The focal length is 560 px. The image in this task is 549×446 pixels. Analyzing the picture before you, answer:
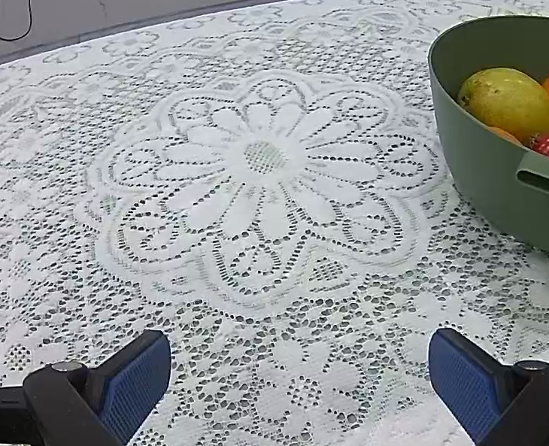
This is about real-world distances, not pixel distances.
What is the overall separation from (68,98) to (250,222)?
253 mm

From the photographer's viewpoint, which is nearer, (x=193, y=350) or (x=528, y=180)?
(x=528, y=180)

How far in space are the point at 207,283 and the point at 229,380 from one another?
0.064m

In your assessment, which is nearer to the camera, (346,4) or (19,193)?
(19,193)

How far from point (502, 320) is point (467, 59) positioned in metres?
0.181

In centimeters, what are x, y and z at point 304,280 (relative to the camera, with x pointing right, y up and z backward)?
(1.6, -3.1, -30.3)

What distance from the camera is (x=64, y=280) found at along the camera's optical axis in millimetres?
314

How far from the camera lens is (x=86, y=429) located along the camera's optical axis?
0.079m

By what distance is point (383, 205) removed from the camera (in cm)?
34.5

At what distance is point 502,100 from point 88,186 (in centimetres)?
28.4

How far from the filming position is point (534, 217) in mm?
269

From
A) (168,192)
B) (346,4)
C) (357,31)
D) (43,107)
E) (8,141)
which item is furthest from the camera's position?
(346,4)

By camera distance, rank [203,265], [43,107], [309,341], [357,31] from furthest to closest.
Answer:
[357,31] > [43,107] > [203,265] > [309,341]

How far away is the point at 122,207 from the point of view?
360 mm

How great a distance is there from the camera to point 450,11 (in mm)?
575

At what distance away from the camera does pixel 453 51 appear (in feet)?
1.127

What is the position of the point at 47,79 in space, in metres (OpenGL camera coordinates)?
(-0.228, 0.142, -0.519)

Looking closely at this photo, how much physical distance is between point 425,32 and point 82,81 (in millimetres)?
344

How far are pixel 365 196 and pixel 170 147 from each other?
0.153m

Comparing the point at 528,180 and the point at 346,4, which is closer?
the point at 528,180

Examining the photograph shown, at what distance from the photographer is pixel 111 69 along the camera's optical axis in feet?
1.707

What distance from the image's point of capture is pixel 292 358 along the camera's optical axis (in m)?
0.267

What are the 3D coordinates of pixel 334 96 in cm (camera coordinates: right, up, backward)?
(4.8, 10.3, -44.7)
